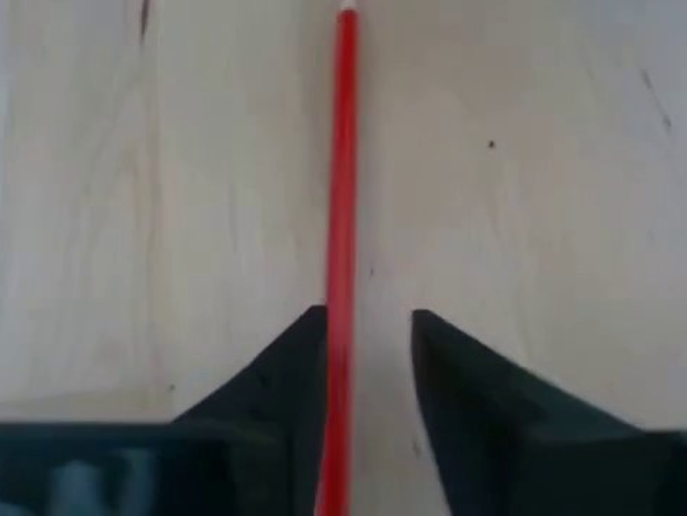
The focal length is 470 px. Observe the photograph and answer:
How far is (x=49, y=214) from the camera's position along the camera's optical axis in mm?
125

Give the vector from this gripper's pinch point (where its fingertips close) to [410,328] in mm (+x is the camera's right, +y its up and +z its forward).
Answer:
(11, 1, 7)

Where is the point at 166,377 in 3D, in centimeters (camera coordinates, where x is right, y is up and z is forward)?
(-4.3, -2.9, 11.1)

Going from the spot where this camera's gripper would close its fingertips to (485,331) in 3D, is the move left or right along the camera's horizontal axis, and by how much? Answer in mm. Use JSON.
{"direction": "right", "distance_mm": 31}

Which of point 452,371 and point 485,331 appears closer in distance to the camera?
point 452,371

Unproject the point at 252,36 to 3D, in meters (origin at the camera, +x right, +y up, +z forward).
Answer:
(-0.030, 0.073, 0.152)

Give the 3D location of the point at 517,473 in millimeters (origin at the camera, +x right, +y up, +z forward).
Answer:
(23, -29, 62)

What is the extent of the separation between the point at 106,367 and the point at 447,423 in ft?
0.266

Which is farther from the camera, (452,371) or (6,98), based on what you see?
(6,98)

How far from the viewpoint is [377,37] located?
15.4 cm

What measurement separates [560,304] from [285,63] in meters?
0.109

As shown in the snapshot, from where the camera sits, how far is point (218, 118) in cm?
13.8

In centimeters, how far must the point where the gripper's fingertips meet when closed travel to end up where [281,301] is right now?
2.5

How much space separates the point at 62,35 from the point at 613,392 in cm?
19.7

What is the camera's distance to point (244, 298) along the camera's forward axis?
118 mm

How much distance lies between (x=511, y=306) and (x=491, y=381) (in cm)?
5.7

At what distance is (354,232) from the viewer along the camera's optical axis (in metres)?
0.126

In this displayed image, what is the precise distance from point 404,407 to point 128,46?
0.458 ft

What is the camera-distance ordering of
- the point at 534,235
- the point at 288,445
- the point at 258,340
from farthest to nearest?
the point at 534,235 → the point at 258,340 → the point at 288,445

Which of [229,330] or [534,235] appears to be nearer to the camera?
[229,330]

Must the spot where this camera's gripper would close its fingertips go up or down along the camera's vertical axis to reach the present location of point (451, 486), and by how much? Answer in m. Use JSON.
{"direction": "down", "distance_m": 0.023}

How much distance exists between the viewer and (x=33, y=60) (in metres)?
0.143

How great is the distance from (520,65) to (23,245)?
0.532 ft

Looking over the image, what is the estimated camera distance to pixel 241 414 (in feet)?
0.198

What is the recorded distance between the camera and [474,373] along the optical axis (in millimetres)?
77

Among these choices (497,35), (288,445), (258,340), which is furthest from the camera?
(497,35)

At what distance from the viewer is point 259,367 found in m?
0.076
